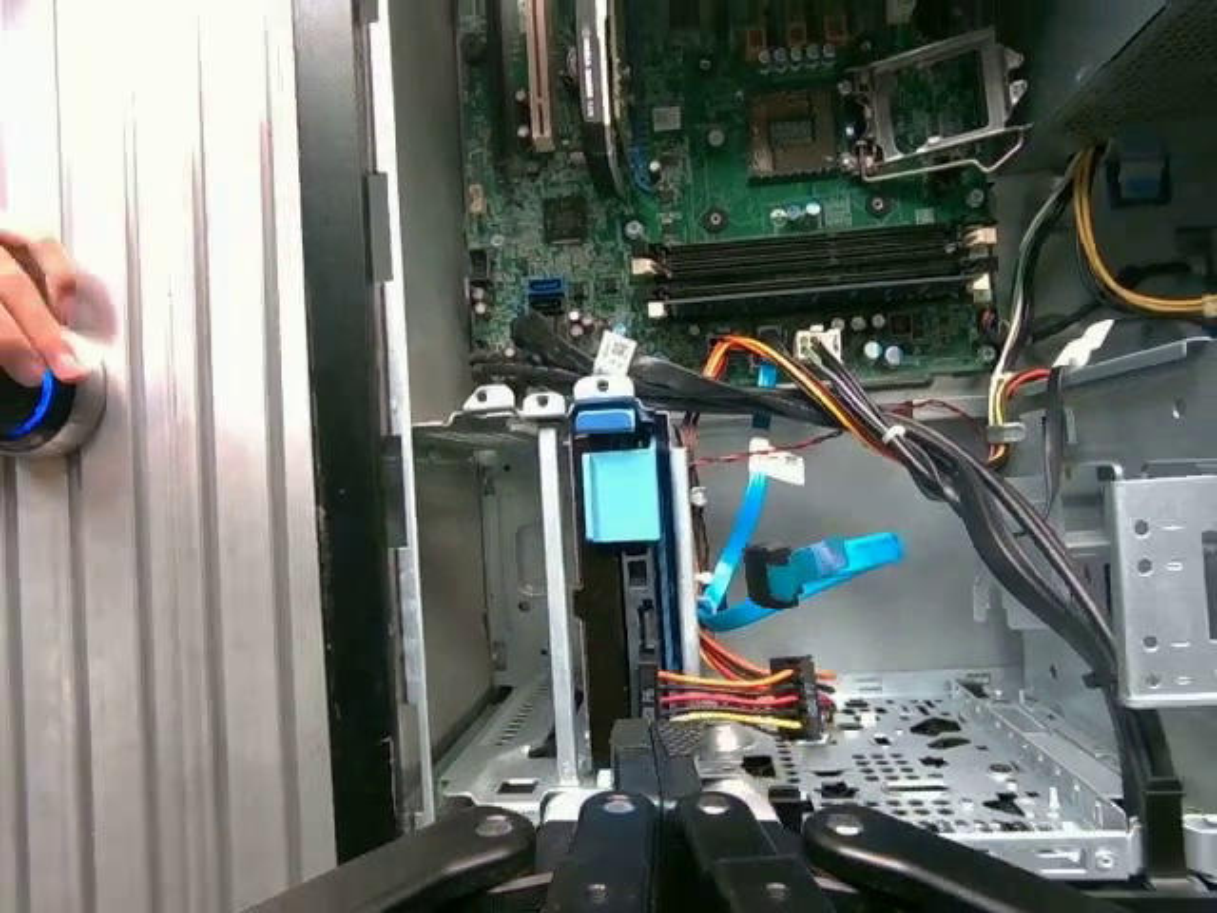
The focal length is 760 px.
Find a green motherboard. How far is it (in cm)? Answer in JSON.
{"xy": [763, 174], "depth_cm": 35.5}
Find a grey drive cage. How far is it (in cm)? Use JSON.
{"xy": [497, 571], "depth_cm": 38.3}
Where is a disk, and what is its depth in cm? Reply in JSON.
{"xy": [622, 638], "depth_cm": 22.5}
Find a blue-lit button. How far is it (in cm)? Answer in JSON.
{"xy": [37, 404], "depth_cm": 38.5}
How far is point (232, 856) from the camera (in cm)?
40.1
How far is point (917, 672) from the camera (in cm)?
36.3
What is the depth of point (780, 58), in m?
0.350
